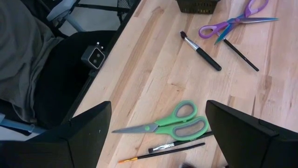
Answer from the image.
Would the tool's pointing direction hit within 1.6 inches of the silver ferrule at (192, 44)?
No.
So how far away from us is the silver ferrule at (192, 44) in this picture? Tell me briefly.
About 14.3 inches.
